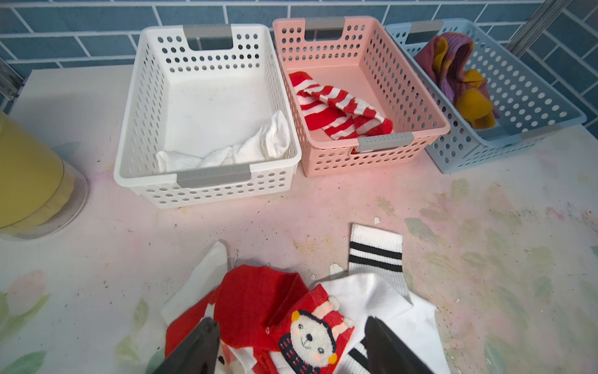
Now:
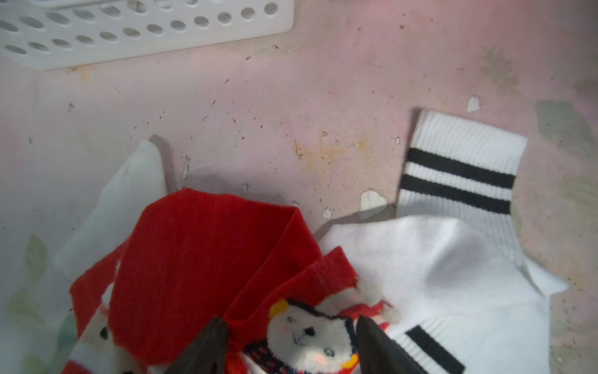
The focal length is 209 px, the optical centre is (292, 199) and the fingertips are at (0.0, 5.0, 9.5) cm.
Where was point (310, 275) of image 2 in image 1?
[308, 296]
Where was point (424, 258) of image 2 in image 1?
[363, 296]
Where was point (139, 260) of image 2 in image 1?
[225, 299]
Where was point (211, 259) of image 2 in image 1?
[260, 297]
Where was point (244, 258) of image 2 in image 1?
[275, 297]
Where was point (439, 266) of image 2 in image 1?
[370, 299]
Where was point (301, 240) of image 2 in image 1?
[302, 289]
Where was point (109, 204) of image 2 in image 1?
[197, 275]
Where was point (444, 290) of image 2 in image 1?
[374, 310]
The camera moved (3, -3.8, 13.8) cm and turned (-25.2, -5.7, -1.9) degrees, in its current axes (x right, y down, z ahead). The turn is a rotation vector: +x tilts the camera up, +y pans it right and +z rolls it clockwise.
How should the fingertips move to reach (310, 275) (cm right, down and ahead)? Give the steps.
In image 1: (308, 296)
Lens distortion: small, but non-square pixels can throw off triangulation
Depth ≈ 9.3 cm
Right of the camera ≈ 0.8 cm
Down from the camera ≈ 3.1 cm
From the fingertips = (right, down, depth) - fingertips = (0.8, 3.1, 9.3) - (0.0, 5.0, 9.5) = (0.8, -1.9, -0.2) cm
Between the fingers? maybe
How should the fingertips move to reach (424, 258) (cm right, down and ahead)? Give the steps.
In image 1: (363, 296)
Lens distortion: small, but non-square pixels can throw off triangulation
Depth ≈ 13.0 cm
Right of the camera ≈ 8.2 cm
Down from the camera ≈ 3.4 cm
From the fingertips = (right, down, depth) - fingertips = (8.2, 3.4, 13.0) - (0.0, 5.0, 9.5) = (8.2, -1.6, 3.5) cm
Between the fingers? no
